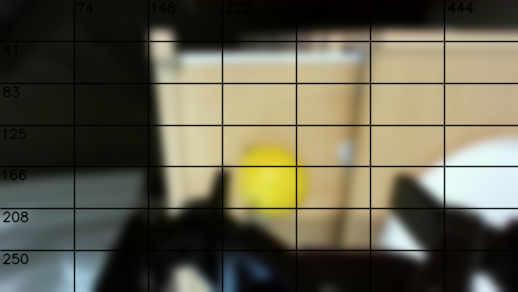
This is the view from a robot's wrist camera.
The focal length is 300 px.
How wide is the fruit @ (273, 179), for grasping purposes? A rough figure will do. 7cm.
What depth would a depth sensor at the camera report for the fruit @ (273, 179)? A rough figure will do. 29cm.
